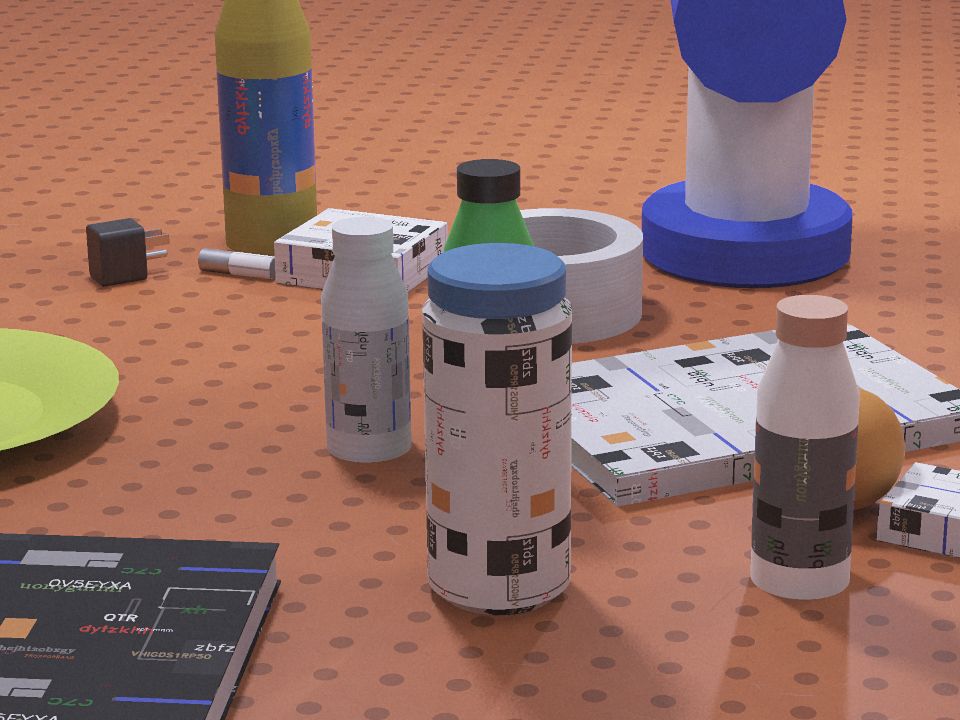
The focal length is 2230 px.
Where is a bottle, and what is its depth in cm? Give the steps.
Pixel: (366, 345)
Edge pixels: (361, 217), (369, 461)
Apparent size = sqrt((369 - 361)**2 + (461 - 217)**2) = 244 px
True size ~ 12.2 cm
Depth = focal length * true size / apparent size = 2230 * 12.2 / 244 = 111.5 cm
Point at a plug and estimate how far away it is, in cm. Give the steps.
Pixel: (121, 251)
Edge pixels: (123, 219), (133, 281)
Apparent size = sqrt((133 - 123)**2 + (281 - 219)**2) = 63 px
True size ~ 3.8 cm
Depth = focal length * true size / apparent size = 2230 * 3.8 / 63 = 134.5 cm
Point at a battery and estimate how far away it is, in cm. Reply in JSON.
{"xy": [237, 263], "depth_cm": 137.9}
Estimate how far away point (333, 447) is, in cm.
112.3
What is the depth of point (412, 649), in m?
0.934
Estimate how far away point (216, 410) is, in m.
1.182
